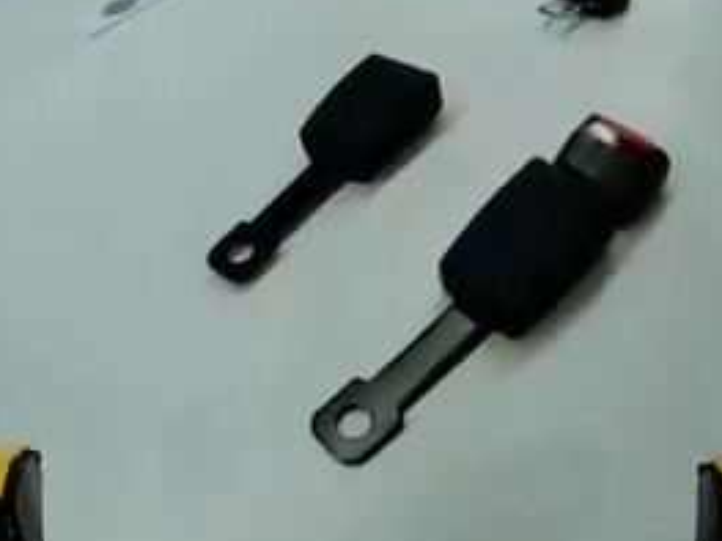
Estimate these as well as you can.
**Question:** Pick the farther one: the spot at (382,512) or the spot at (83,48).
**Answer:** the spot at (83,48)

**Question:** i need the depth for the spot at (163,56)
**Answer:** 41.2 centimetres

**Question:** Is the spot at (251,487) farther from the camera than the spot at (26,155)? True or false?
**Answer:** false

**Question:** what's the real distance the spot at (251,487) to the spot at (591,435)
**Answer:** 13.2 centimetres

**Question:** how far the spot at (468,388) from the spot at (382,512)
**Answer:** 6.0 centimetres

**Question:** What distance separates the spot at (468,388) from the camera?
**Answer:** 22.9 centimetres

